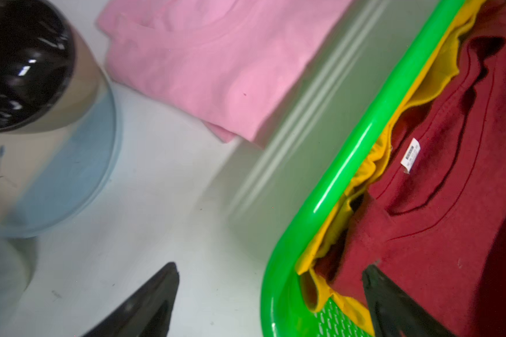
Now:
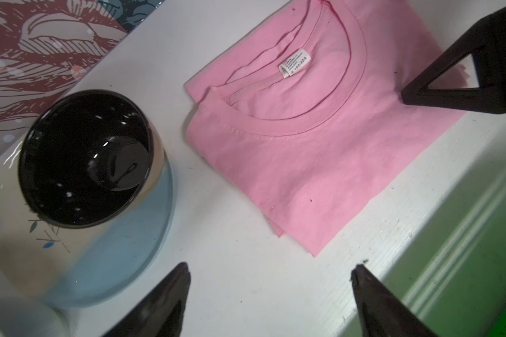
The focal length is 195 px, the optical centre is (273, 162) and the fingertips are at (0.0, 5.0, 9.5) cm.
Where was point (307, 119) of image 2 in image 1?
[226, 20]
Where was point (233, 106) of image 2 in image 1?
[148, 25]
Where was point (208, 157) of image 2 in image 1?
[136, 84]
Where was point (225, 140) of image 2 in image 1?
[148, 62]
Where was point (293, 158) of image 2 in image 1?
[220, 62]
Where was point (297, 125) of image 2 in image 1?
[217, 30]
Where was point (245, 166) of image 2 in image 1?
[175, 81]
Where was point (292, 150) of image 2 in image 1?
[218, 54]
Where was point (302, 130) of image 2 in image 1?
[224, 32]
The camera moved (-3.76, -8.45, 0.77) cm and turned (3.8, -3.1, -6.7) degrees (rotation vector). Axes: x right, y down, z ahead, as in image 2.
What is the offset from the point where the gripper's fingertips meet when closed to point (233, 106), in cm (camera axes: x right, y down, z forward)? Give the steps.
Same point in image 1: (148, 25)
Lens distortion: small
Without the rotation = (148, 25) rotated by (-3.8, 3.1, 6.7) degrees = (182, 35)
Parallax in y = 35 − 106 = -71 px
Pixels from centre = 35 − 162 = -127 px
Depth = (focal length × move down − pixels from centre × move ahead) / parallax = (195 × (-8.45) − (-127) × 0.77) / (-71) = (-1647.75 − (-97.79)) / (-71) = -1549.96 / (-71) = 21.8 cm
Right of the camera ≈ -4.4 cm
Down from the camera ≈ -5.9 cm
From the fingertips = (right, down, depth) − fingertips = (-4.4, -5.9, 21.8) − (0.0, 5.0, 9.5) = (-4.4, -10.9, 12.3) cm
Between the fingers? no
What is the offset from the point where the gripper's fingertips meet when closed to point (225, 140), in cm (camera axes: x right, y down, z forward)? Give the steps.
Same point in image 1: (148, 62)
Lens distortion: small
Without the rotation = (148, 62) rotated by (-3.8, 3.1, 6.7) degrees = (177, 68)
Parallax in y = 68 − 140 = -72 px
Pixels from centre = 68 − 162 = -94 px
Depth = (focal length × move down − pixels from centre × move ahead) / parallax = (195 × (-8.45) − (-94) × 0.77) / (-72) = (-1647.75 − (-72.38)) / (-72) = -1575.37 / (-72) = 21.9 cm
Right of the camera ≈ -5.4 cm
Down from the camera ≈ -2.3 cm
From the fingertips = (right, down, depth) − fingertips = (-5.4, -2.3, 21.9) − (0.0, 5.0, 9.5) = (-5.4, -7.3, 12.4) cm
Between the fingers? no
